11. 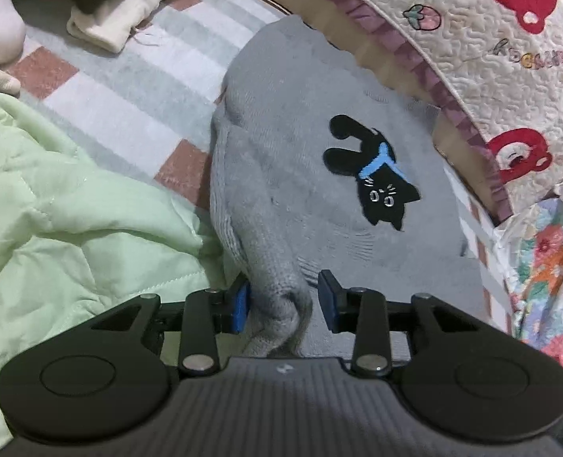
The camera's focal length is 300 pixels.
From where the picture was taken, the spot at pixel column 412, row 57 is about 0.51 meters away.
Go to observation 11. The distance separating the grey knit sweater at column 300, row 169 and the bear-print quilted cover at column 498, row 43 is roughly 0.56 meters.
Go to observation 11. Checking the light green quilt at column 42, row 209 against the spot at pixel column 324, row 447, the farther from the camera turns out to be the light green quilt at column 42, row 209.
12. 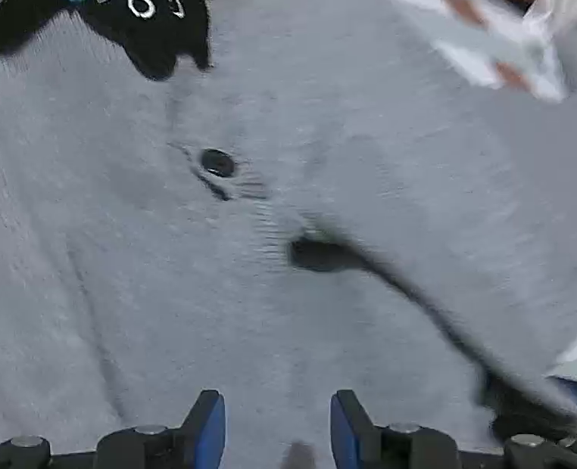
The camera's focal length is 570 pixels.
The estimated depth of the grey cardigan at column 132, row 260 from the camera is 0.24 meters.
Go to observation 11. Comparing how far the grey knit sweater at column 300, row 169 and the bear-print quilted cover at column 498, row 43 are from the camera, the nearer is the grey knit sweater.
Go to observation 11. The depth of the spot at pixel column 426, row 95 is 0.57 meters.
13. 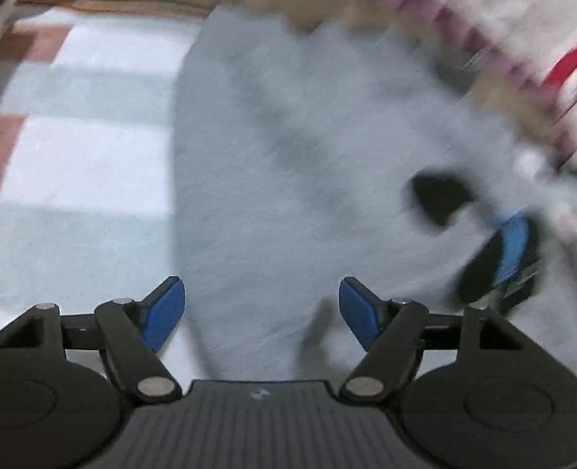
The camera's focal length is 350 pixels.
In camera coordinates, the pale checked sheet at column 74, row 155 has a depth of 0.21 meters.
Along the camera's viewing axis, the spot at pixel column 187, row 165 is 0.24 meters out.
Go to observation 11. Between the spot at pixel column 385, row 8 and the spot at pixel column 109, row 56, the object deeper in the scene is the spot at pixel column 385, row 8.
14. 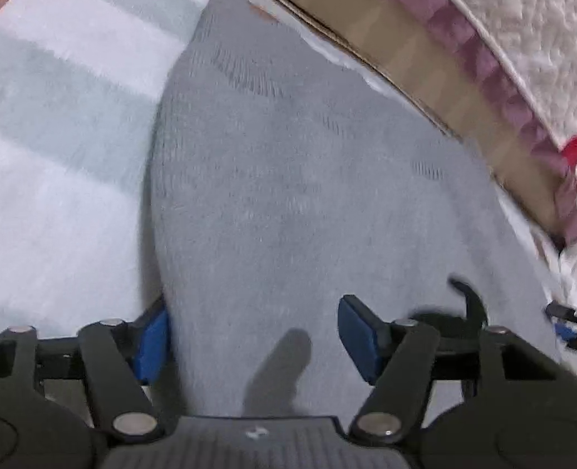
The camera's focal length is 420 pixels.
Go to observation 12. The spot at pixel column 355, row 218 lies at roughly 0.31 meters from the camera.
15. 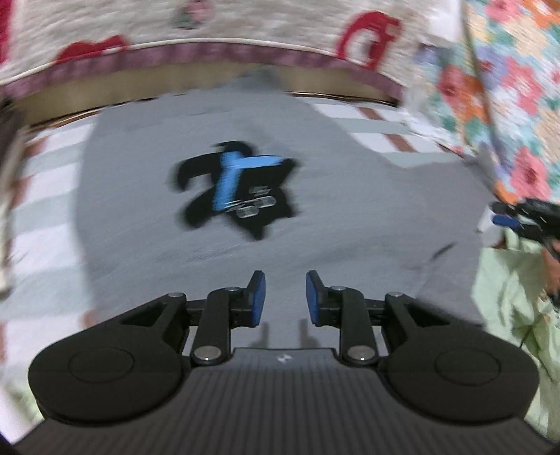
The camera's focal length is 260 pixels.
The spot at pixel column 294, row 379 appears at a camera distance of 0.05 meters.
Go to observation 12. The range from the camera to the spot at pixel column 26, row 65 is 0.24 meters.
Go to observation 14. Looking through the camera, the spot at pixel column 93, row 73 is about 0.19 meters away.
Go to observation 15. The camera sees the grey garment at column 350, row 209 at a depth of 0.38 meters.
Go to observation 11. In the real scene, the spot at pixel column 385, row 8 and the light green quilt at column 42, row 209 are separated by 0.64 meters, point to point.
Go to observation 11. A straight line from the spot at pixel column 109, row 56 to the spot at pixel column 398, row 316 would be 0.34 meters long.
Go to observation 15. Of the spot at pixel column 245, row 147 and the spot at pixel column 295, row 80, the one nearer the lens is the spot at pixel column 245, row 147.
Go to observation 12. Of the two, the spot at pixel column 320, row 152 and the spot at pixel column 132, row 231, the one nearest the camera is the spot at pixel column 132, row 231.
